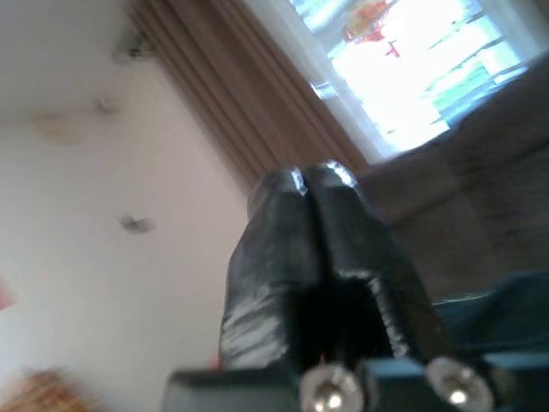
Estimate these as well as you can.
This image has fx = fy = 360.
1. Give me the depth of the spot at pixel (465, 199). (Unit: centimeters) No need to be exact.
82
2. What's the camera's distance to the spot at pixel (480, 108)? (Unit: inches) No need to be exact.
33
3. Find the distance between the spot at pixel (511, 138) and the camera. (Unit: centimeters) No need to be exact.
80
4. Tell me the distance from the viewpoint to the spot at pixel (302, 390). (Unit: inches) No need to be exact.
2
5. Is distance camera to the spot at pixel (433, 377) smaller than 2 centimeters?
nope
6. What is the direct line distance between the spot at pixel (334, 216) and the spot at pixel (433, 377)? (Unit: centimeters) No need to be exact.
3
